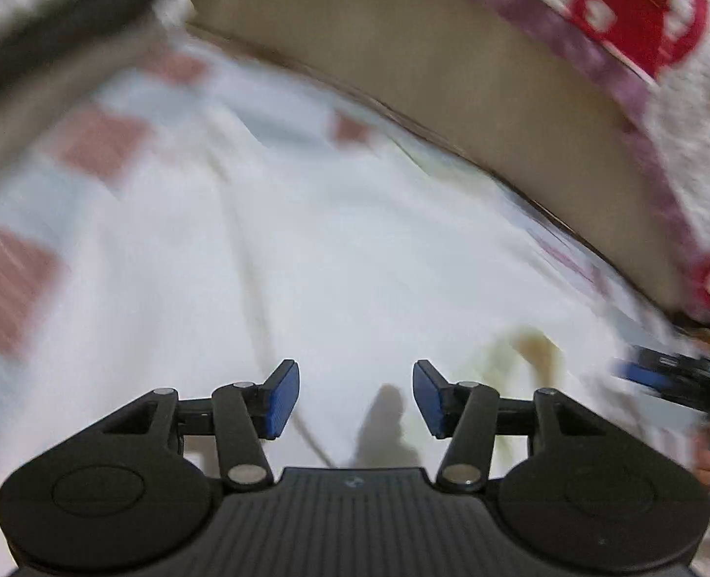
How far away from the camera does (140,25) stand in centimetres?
22.3

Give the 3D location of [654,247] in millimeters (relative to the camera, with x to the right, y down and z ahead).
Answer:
(510, -72, 465)

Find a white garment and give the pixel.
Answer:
(328, 254)

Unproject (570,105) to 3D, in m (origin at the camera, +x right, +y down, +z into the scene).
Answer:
(0.260, -0.221, 0.344)

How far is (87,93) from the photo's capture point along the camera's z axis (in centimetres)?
20.1

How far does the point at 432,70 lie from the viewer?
35.7cm

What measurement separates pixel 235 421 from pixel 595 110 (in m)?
0.484

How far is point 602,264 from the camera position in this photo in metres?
0.517

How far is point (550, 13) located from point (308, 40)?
272 mm

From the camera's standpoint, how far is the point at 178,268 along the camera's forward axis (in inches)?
7.70

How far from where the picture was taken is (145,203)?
20.3cm

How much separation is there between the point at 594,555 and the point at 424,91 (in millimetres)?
440

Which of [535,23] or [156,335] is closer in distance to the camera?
[156,335]

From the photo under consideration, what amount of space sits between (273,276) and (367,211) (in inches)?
4.26

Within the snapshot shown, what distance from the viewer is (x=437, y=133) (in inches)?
16.47

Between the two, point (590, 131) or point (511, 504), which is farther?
point (590, 131)

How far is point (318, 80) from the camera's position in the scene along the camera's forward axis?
1.258ft

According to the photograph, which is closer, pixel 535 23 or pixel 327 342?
pixel 327 342
